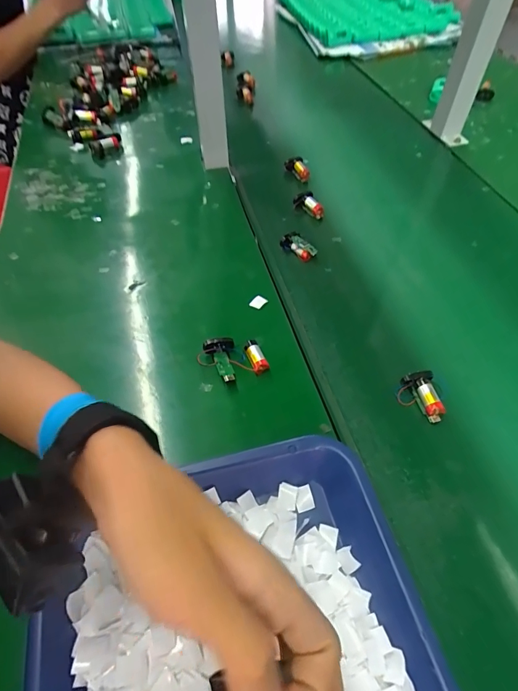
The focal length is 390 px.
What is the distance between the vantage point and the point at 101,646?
0.849 ft

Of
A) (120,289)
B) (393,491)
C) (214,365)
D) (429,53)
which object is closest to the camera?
(393,491)

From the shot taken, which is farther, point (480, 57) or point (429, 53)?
point (429, 53)

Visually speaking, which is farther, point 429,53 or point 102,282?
point 429,53

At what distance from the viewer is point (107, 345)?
430 millimetres

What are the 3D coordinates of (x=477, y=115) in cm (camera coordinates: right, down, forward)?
(43.6, -45.9, 78.1)

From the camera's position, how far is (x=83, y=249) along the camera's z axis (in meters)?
0.523

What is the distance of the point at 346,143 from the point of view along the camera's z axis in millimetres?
742

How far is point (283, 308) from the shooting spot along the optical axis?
487 mm

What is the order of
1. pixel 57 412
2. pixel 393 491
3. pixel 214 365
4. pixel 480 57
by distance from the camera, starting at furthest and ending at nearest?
pixel 480 57
pixel 214 365
pixel 393 491
pixel 57 412

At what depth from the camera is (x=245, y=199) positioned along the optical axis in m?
0.613

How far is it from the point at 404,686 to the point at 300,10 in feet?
5.245

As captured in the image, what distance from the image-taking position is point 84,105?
29.24 inches

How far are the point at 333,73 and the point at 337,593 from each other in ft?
3.800

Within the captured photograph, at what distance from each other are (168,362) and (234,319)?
93 mm

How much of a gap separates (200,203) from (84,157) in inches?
9.65

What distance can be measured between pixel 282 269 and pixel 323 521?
32.1cm

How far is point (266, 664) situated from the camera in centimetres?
13.5

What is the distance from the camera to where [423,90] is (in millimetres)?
850

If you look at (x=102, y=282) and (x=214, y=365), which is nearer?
(x=214, y=365)

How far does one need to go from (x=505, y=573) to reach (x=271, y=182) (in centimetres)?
59.5

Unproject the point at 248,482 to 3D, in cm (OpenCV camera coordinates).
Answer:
(-0.8, 11.4, 32.7)

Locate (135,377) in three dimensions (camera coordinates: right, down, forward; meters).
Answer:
(-0.127, 0.033, 0.402)
